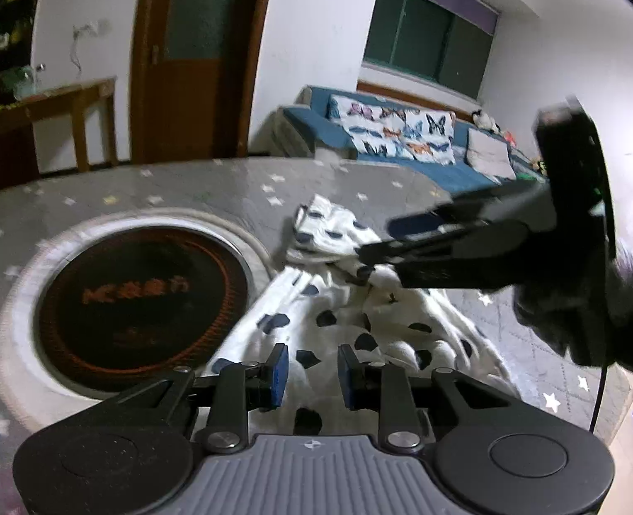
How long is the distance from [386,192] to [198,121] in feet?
6.69

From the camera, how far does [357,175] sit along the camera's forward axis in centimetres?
60.9

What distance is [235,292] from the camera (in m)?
0.29

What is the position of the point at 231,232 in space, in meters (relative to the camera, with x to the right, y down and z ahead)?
(-0.103, -0.031, 0.370)

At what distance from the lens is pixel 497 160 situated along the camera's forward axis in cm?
250.0

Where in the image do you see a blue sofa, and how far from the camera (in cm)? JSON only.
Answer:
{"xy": [444, 175], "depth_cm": 199.8}

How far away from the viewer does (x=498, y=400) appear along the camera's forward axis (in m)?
0.07

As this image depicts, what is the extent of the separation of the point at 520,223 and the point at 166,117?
94.73 inches

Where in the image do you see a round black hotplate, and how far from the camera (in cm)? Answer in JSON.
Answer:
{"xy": [146, 304], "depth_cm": 25.1}

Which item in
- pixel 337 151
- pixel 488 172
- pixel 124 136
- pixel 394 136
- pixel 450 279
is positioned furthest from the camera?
pixel 488 172

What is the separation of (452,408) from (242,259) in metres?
0.29

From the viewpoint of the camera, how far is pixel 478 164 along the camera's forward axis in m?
2.46

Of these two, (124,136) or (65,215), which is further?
(124,136)

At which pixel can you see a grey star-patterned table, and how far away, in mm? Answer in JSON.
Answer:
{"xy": [212, 188], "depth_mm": 452}

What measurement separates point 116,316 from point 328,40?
228.8 centimetres

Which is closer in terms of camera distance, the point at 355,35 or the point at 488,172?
the point at 355,35

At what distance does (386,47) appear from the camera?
8.402 ft

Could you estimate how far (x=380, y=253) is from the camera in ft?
0.72

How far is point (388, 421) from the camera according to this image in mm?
64

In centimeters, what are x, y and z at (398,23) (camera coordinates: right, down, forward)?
(83.3, -240.6, 239.9)
